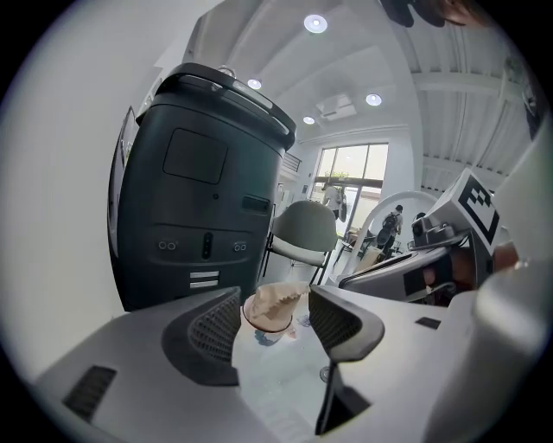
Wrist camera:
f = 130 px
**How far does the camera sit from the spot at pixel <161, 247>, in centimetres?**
The spot at pixel <161, 247> sits about 28.5 cm away.

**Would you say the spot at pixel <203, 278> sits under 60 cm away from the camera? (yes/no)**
yes

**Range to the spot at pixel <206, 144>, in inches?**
I'd estimate 11.6 in.

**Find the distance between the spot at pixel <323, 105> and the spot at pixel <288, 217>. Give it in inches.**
Best guess: 224.5 in.

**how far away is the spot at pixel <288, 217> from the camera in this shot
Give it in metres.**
Maybe 0.753 m.

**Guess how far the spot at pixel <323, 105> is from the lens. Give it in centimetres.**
Estimated at 381.8 cm.

